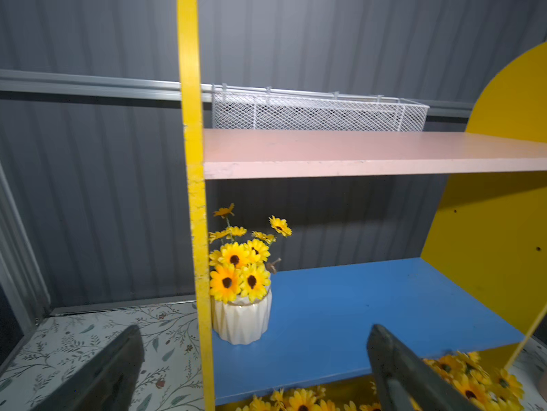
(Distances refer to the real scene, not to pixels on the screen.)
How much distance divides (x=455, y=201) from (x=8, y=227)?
912 millimetres

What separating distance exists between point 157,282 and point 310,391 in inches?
18.16

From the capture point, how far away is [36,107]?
0.381m

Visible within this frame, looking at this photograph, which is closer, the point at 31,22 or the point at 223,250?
the point at 223,250

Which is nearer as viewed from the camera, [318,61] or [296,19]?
[296,19]

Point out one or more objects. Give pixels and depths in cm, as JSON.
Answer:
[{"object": "yellow side panel", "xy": [200, 249], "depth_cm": 18.6}, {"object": "shelves", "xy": [511, 213], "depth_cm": 41.2}]

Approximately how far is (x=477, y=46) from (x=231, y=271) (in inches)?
27.83

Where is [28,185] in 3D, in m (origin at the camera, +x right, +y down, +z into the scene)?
(-0.497, -0.038, 0.422)

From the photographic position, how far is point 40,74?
356mm

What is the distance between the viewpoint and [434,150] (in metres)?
0.267

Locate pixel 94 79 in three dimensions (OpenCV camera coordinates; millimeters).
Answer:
(-316, -208, 378)

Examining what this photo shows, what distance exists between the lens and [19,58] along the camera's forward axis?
350 millimetres

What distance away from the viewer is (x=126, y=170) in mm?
459

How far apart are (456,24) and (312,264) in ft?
1.997

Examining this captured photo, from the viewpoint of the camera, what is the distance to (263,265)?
25.8cm

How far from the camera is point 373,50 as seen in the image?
1.632ft

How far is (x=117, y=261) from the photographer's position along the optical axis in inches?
20.84

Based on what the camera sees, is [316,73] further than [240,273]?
Yes
